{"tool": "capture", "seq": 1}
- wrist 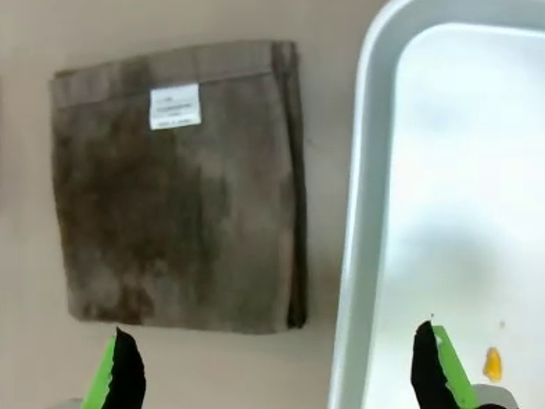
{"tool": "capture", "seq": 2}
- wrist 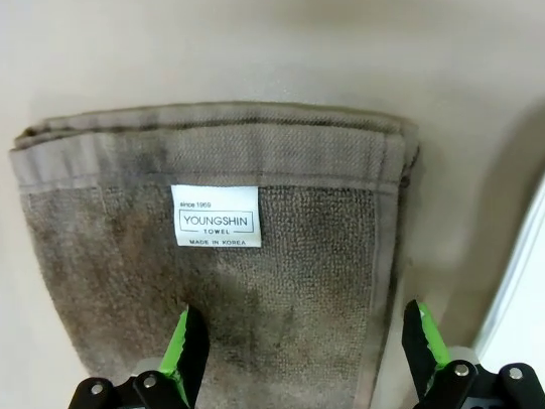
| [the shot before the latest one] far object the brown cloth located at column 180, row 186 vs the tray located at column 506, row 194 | the brown cloth |
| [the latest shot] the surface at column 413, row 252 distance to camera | 5.4 inches |
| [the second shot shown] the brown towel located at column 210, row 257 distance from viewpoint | 5.3 inches |
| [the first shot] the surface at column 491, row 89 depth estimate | 9.4 inches |
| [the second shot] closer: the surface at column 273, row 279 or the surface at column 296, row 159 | the surface at column 296, row 159 |
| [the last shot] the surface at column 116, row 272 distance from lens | 5.7 inches |
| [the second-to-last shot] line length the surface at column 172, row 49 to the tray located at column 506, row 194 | 8.2 inches |
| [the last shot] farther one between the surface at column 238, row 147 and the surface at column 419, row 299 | the surface at column 419, row 299 |
